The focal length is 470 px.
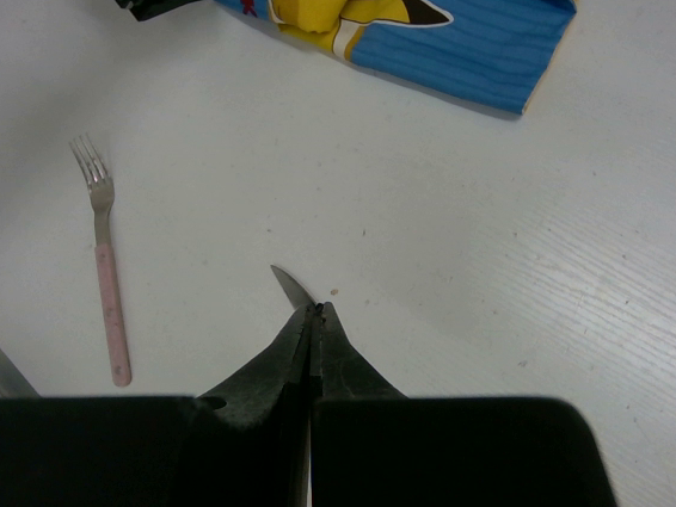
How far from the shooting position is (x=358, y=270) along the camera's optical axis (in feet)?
1.080

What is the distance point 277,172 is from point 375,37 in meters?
0.126

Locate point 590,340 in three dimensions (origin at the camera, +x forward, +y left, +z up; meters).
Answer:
(0.281, -0.150, -0.052)

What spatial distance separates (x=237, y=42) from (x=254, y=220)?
0.166 m

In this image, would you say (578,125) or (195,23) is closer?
(578,125)

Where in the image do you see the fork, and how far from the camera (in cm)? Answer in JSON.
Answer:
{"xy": [104, 261], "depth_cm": 38.0}

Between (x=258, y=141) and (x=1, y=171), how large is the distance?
0.268 metres

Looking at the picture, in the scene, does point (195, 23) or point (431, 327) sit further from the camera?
point (195, 23)

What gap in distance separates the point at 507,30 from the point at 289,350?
0.322m

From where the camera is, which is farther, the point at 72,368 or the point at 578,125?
the point at 72,368

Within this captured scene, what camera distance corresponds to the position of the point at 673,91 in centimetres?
30.1

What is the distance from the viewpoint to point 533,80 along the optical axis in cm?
31.5

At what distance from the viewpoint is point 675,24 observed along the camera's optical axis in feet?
1.019

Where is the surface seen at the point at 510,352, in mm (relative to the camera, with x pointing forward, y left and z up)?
(292, -106, -61)

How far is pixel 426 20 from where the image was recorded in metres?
0.349

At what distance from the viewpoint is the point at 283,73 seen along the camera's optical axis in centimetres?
38.4

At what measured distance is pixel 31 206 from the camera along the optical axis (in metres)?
0.423

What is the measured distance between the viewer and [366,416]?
0.107 feet
